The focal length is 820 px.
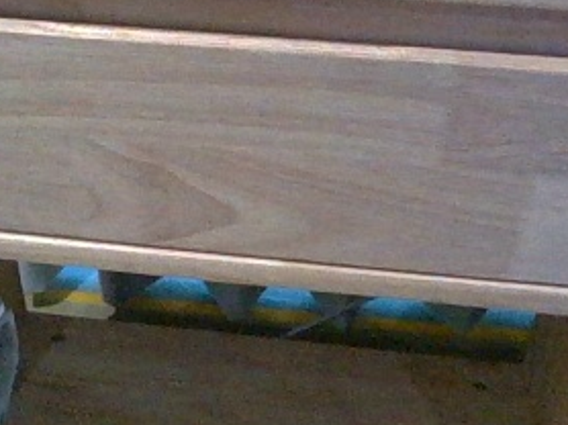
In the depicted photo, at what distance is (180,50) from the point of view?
1.316 ft

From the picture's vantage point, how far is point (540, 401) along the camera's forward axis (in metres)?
0.844

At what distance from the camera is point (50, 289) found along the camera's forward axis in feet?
3.559

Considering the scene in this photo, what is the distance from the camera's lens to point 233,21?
0.398m

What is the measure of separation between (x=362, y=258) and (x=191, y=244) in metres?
0.099

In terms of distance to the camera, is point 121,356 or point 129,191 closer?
point 129,191

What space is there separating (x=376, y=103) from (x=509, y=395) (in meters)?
0.577

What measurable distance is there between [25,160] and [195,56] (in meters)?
0.124

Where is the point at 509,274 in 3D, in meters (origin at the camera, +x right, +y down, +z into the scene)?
(0.126, 0.034, 0.460)

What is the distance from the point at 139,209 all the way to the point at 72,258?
0.061 meters

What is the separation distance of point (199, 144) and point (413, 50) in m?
0.123

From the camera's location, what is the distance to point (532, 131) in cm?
40.5

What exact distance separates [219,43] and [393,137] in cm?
10.0

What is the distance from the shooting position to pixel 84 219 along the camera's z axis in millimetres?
475

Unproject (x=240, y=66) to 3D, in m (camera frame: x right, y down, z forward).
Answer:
(-0.022, -0.073, 0.403)

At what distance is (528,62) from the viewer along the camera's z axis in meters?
0.388

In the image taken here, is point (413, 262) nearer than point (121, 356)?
Yes

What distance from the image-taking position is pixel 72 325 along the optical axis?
956mm

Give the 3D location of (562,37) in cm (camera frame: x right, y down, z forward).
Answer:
(13.1, -8.2, 38.2)

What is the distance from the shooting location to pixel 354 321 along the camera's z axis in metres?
0.995
